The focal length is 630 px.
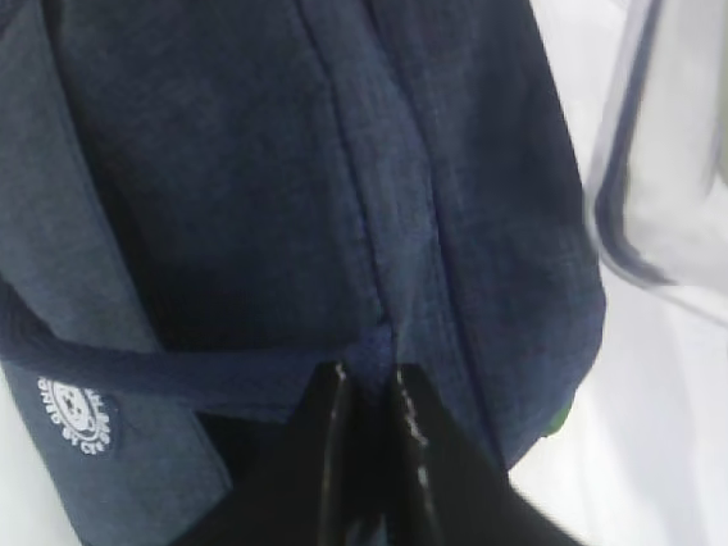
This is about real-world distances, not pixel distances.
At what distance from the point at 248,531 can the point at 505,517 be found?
0.094 ft

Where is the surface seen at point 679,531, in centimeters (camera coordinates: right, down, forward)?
(20.7, 16.9, 42.8)

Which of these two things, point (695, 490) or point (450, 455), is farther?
point (695, 490)

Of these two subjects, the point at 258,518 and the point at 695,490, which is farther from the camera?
the point at 695,490

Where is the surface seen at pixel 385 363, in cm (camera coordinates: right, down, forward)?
(0.4, 1.6, 10.9)

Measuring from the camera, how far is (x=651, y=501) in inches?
16.33

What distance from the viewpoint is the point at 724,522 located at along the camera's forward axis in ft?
1.523

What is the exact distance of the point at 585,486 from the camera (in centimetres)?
37.7

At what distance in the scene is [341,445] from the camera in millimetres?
92

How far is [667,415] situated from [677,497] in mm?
53

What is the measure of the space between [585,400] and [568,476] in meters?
0.048

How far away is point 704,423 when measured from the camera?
474 millimetres

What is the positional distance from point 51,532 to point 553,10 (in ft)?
1.505

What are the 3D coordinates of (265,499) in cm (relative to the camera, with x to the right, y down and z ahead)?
(-1.1, 2.6, 7.5)

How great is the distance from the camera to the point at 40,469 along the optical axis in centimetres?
21.1

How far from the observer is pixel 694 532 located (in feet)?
1.434

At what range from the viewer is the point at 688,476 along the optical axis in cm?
44.8

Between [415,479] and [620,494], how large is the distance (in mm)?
366

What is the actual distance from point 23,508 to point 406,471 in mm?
174

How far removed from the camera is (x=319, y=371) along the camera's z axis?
0.113 m
